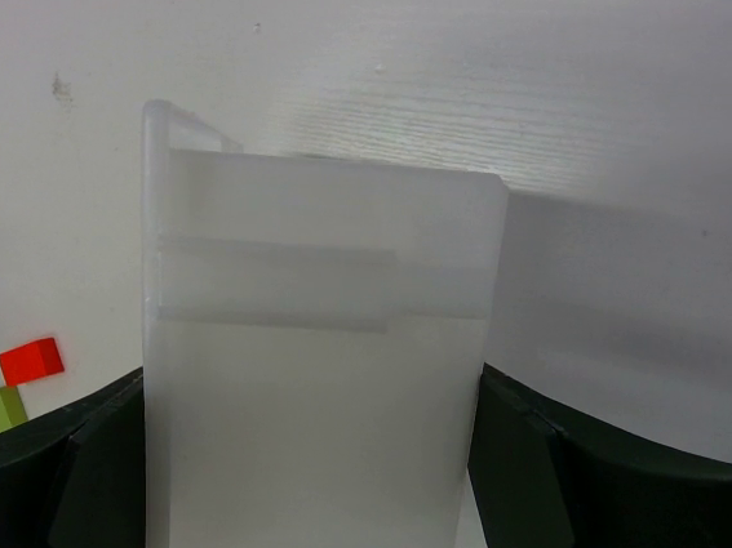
[request] After a quarter turn to the right, which edge would the lime green block at 1,401 be closer to, the bottom or top?
[A] top [B] bottom
[reply] [A] top
[request] If you ran np.flipud on the photo, which side would the lime green block at 1,401 appear on, right or left?
[A] left [B] right
[reply] [A] left
